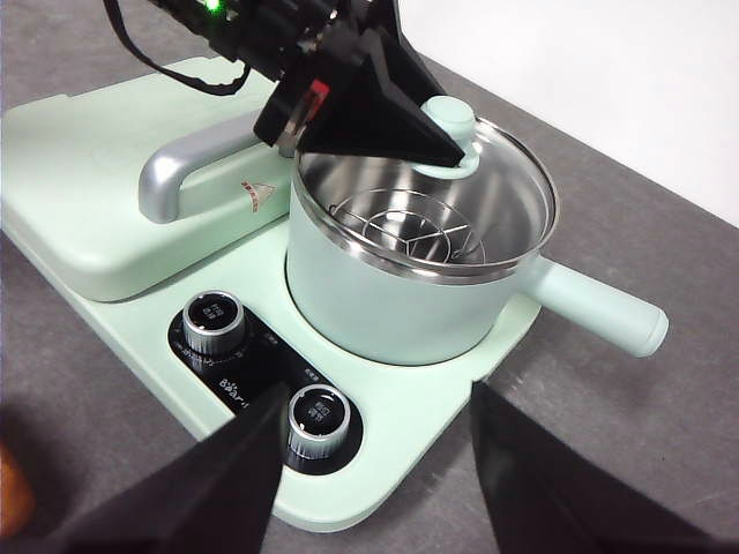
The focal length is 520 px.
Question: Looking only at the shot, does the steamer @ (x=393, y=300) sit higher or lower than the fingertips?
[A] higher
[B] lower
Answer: A

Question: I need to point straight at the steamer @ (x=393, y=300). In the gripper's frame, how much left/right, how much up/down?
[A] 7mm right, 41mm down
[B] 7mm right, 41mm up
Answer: A

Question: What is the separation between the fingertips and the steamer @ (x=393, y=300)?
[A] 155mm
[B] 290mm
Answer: A

